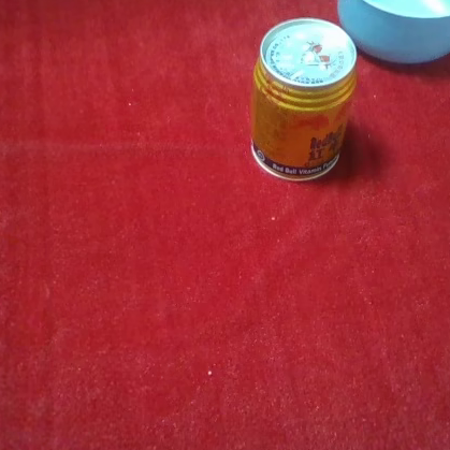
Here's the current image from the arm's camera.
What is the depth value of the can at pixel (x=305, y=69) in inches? Roughly 15.7 inches
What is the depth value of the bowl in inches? Roughly 22.0 inches
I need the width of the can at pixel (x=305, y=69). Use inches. Roughly 2.4 inches
